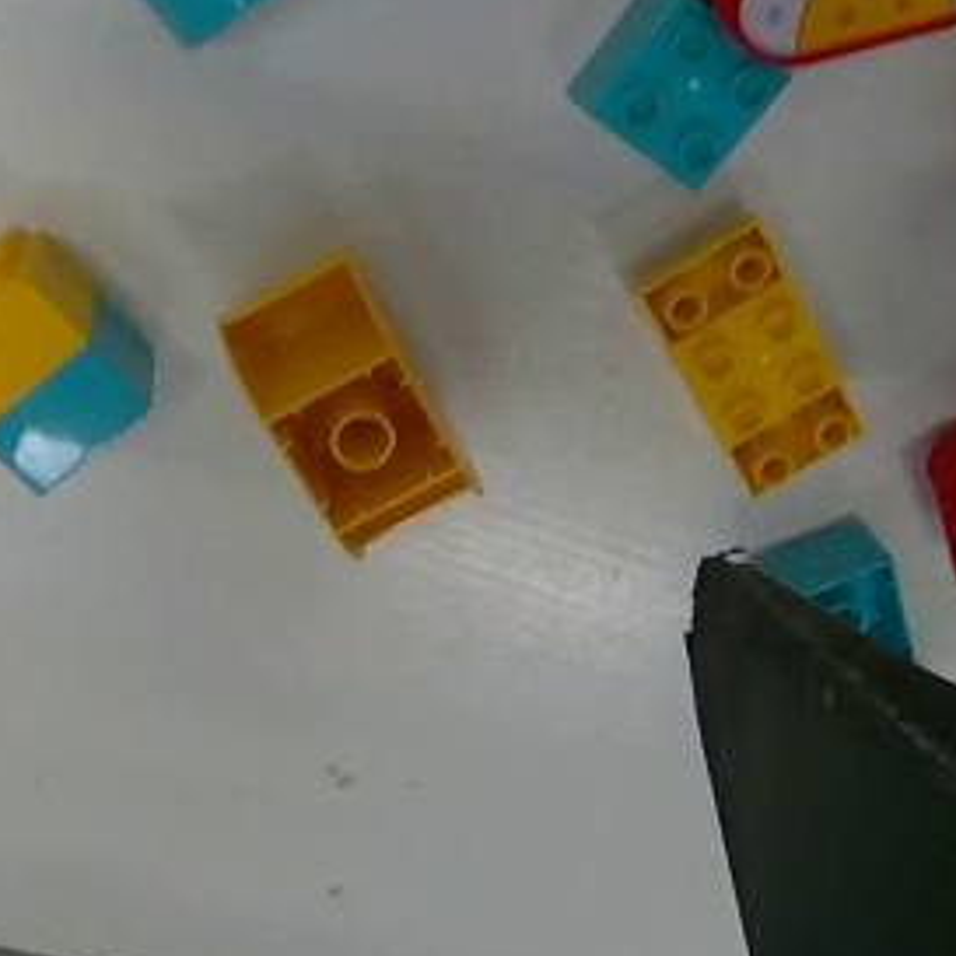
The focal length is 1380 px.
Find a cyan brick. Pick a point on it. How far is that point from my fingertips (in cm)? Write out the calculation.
Where the fingertips would meet: pixel (314, 580), depth ~ 14.9 cm
Cyan brick: pixel (670, 82), depth ~ 28.0 cm
Ahead = object depth - fingertip depth = 28.0 - 14.9 = 13.1 cm
Right of the fingertips ~ 6.7 cm
Down from the fingertips ~ -8.7 cm
Distance = sqrt(ahead**2 + right**2 + down**2) = sqrt(13.1**2 + 6.7**2 + (-8.7)**2) = 17.1 cm
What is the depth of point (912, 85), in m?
0.308
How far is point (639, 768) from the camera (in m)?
0.381
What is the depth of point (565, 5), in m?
0.291
